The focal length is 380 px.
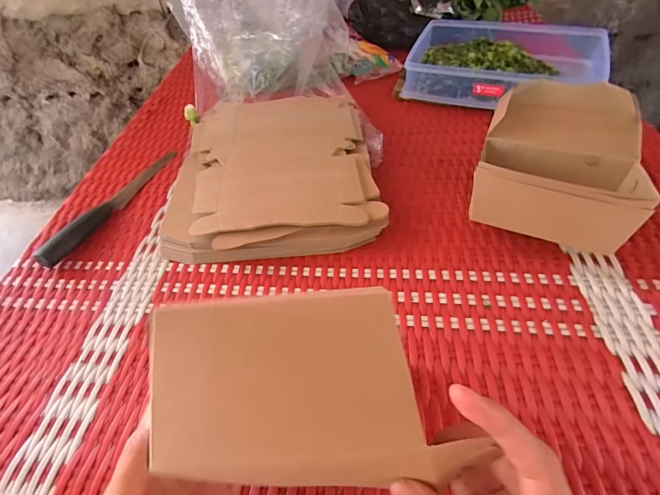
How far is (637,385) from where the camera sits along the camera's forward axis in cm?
32.0

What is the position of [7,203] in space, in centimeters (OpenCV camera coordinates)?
(-155.0, -21.3, 165.7)

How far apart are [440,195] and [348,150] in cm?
13.3

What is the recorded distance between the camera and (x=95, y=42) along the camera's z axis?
47.58 inches

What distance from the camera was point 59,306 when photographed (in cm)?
37.3

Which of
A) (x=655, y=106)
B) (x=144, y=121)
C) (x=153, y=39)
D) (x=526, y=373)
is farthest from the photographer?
(x=655, y=106)

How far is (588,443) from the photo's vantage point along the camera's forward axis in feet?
0.951

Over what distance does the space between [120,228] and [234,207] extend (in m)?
0.156

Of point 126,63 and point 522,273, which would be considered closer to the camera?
point 522,273

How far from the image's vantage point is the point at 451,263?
410 mm

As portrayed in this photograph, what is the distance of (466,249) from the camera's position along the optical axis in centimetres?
42.3

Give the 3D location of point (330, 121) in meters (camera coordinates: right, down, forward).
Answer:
(-0.001, -0.181, 0.542)

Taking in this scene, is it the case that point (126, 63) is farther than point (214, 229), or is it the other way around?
point (126, 63)

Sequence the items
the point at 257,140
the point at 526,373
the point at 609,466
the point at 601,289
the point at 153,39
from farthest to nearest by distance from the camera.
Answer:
the point at 153,39
the point at 257,140
the point at 601,289
the point at 526,373
the point at 609,466

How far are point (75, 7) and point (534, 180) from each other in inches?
57.31

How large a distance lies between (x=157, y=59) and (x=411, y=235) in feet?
4.064

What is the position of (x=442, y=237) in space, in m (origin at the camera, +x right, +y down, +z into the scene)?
(0.124, -0.012, 0.436)

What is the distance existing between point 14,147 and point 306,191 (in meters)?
1.749

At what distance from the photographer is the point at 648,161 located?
513mm

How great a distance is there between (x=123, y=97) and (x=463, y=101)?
1276mm

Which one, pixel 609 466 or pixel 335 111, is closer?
pixel 609 466

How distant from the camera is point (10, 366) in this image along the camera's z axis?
323 mm

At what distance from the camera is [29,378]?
1.034ft
